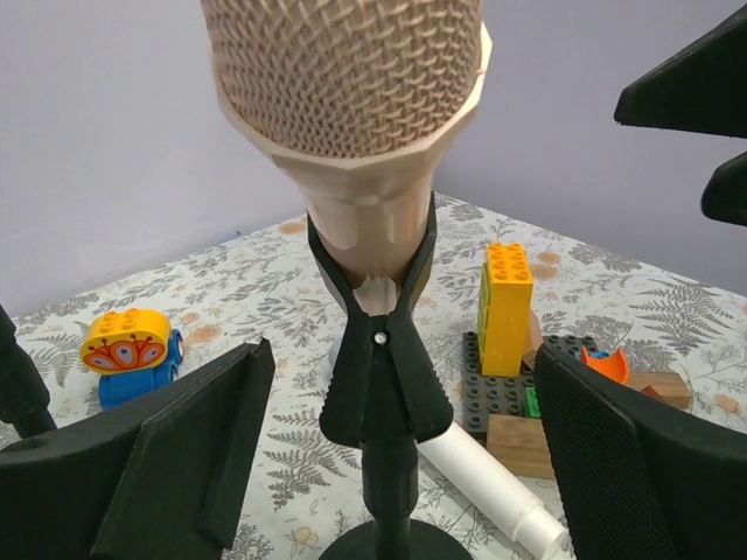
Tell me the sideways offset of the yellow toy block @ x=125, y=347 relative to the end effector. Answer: left by 21.9 centimetres
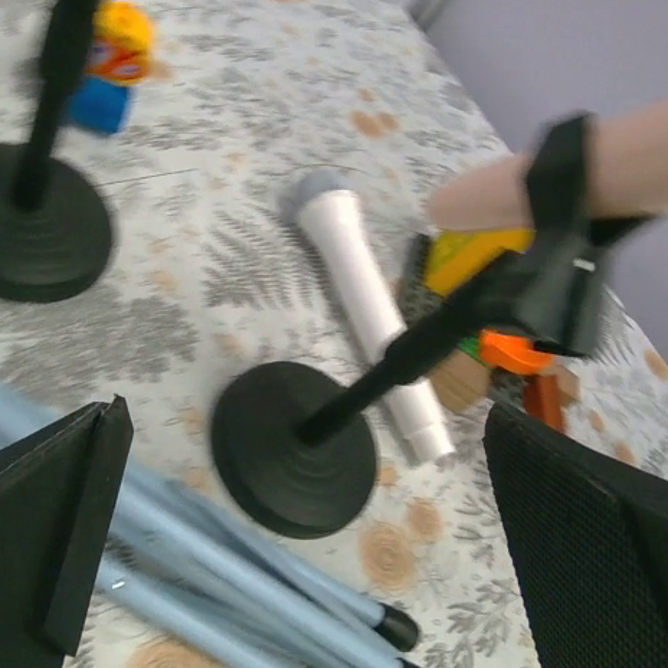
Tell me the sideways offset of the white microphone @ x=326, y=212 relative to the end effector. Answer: right by 1.4 centimetres
